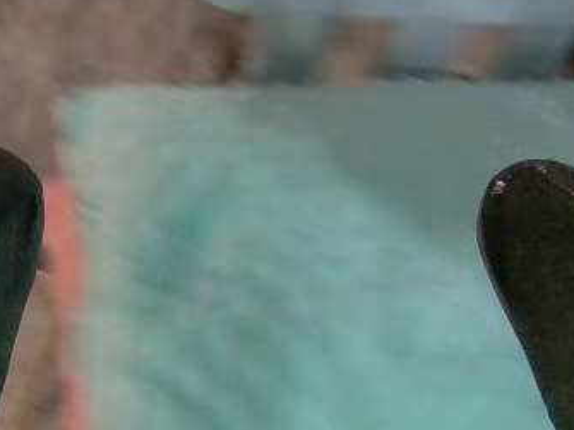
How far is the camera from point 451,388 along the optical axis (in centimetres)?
35.2

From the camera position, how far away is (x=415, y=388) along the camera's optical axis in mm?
346

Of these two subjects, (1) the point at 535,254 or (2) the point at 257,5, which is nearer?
(1) the point at 535,254

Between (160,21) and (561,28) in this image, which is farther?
(160,21)

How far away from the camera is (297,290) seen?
340 millimetres

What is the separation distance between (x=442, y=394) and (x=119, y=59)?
72.5 cm

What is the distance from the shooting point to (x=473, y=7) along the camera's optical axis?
1.481 ft

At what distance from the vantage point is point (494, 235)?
4.20 inches

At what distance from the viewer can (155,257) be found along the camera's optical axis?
1.105 feet

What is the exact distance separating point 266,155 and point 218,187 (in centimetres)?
3.3

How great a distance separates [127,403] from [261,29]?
239mm

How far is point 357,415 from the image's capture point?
33.7cm

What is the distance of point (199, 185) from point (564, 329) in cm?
27.9

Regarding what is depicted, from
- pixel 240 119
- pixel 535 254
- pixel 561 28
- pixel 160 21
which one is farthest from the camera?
pixel 160 21

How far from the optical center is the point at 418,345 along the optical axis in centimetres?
34.9

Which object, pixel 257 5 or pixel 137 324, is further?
pixel 257 5

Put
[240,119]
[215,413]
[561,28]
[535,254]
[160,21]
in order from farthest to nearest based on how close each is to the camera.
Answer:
1. [160,21]
2. [561,28]
3. [240,119]
4. [215,413]
5. [535,254]

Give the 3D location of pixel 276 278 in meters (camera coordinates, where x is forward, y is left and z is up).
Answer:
(0.340, 0.006, -0.030)

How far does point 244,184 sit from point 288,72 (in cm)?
13.2

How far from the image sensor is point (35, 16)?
93.4cm

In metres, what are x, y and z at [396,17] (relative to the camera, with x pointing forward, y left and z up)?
(0.446, -0.070, 0.126)

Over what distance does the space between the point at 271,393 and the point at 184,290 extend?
61 millimetres

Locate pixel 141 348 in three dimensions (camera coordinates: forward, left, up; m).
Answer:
(0.319, 0.067, -0.060)
